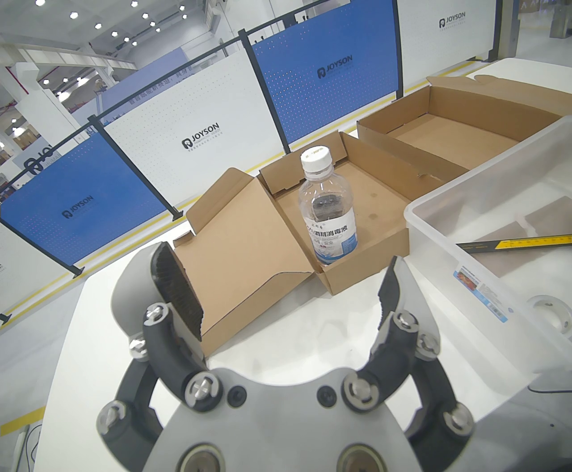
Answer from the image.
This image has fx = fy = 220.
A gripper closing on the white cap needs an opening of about 29 mm.
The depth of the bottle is 233 mm.
